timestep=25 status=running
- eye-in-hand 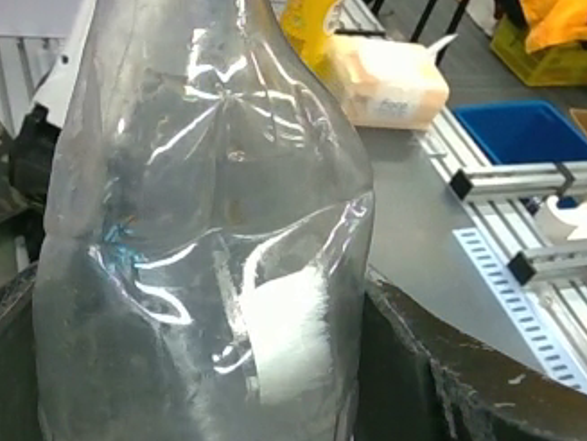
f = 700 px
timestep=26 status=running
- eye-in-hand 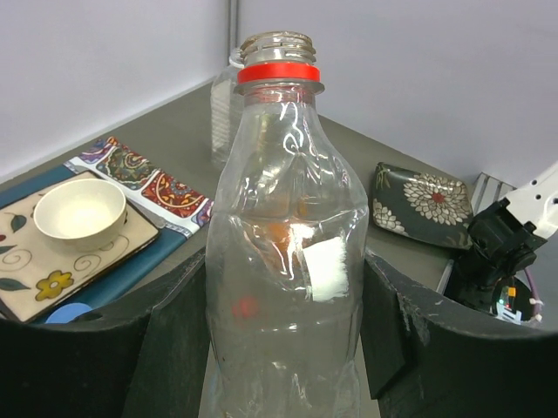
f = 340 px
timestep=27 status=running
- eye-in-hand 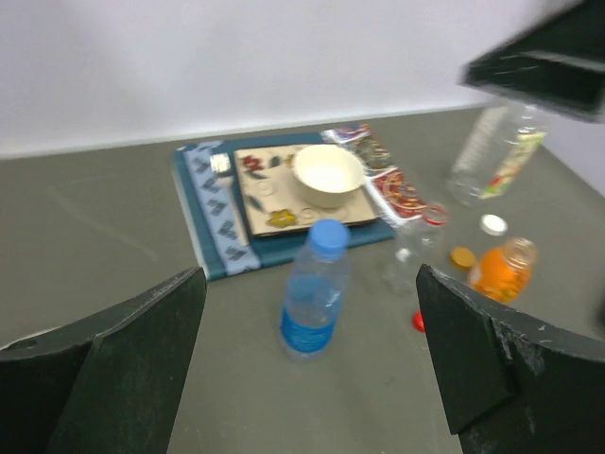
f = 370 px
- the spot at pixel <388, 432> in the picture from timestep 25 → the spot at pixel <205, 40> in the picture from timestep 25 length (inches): 2.6
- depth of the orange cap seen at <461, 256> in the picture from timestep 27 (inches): 23.1
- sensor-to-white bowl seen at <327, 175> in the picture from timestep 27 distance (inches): 23.7
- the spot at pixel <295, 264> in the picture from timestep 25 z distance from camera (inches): 4.2
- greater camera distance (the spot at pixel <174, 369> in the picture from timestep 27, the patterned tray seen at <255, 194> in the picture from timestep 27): patterned tray seen at <255, 194> in the picture from timestep 27
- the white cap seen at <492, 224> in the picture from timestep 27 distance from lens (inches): 25.5
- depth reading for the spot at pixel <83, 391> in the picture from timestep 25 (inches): 4.1
